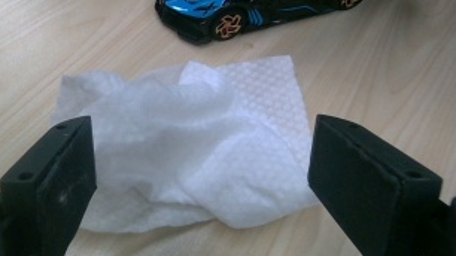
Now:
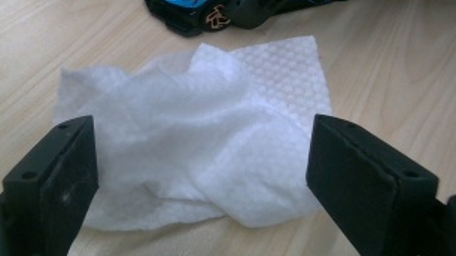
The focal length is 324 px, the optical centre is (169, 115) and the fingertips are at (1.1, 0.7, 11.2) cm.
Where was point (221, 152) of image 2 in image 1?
[207, 159]
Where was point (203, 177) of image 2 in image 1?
[191, 182]
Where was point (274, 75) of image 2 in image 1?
[256, 89]
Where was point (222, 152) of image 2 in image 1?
[209, 159]
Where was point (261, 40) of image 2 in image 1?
[244, 58]
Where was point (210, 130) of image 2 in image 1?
[199, 136]
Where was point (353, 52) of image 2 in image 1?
[337, 65]
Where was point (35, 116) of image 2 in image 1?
[32, 127]
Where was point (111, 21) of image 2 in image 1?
[105, 35]
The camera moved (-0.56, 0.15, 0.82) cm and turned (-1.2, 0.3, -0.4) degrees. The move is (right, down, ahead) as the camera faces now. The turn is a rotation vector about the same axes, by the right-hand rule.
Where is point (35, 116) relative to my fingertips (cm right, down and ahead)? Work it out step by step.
Match in image 1: (32, 127)
Lens distortion: small
With the camera's turn undone = (32, 127) rotated by (1.2, -0.3, 0.4) degrees = (30, 119)
Parallax in x = 30 - 35 = -5 px, too small to triangulate
Depth: about 14.8 cm
Right of the camera = (x - centre x) * depth / focal length = (35 - 169) * 14.8 / 324 = -6.1 cm
Down from the camera = (y - centre y) * depth / focal length = (116 - 115) * 14.8 / 324 = 0.0 cm
From the fingertips = (right, down, depth) - fingertips = (-6.1, 0.0, 14.8) - (1.1, 0.7, 11.2) = (-7.2, -0.7, 3.6) cm
Between the fingers? no
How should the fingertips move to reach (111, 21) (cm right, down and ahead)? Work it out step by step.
Match in image 1: (105, 35)
Lens distortion: small
With the camera's turn undone = (105, 35) rotated by (1.2, -0.3, 0.4) degrees = (103, 27)
Parallax in x = 103 - 111 = -8 px, too small to triangulate
Depth: about 18.6 cm
Right of the camera = (x - centre x) * depth / focal length = (111 - 169) * 18.6 / 324 = -3.3 cm
Down from the camera = (y - centre y) * depth / focal length = (21 - 115) * 18.6 / 324 = -5.4 cm
From the fingertips = (right, down, depth) - fingertips = (-3.3, -5.4, 18.6) - (1.1, 0.7, 11.2) = (-4.4, -6.1, 7.4) cm
Between the fingers? no
